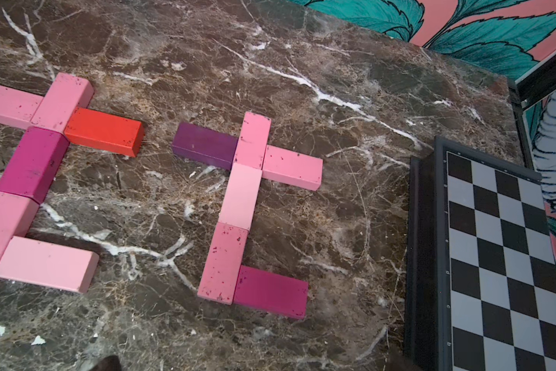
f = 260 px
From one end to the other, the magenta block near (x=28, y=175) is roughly 5.9 cm.
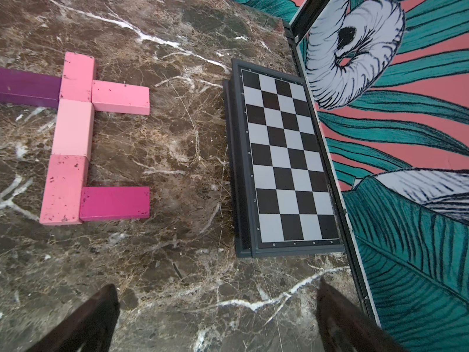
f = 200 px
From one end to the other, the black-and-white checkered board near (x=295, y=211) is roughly 22.5 cm.
